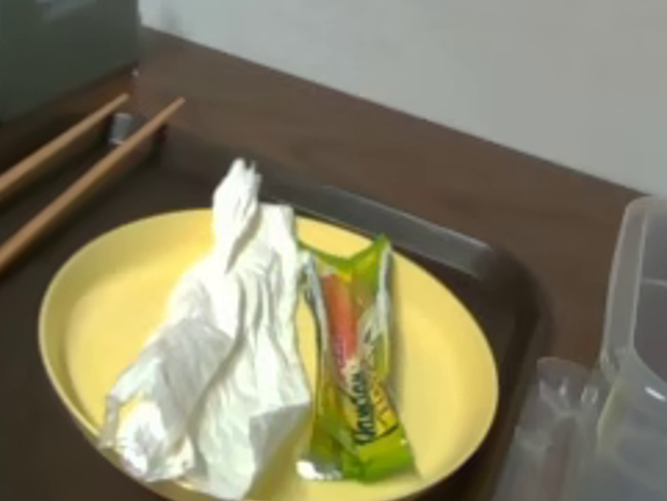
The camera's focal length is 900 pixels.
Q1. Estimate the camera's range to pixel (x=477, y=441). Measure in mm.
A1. Depth: 339 millimeters.

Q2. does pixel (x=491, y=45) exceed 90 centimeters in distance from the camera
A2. no

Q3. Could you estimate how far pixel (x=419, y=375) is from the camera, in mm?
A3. It's 392 millimeters away.

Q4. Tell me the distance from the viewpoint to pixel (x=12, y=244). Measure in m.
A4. Maybe 0.403 meters.

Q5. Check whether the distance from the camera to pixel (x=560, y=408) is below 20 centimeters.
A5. no

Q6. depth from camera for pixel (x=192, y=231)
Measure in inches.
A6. The camera is 17.0 inches from pixel (x=192, y=231).

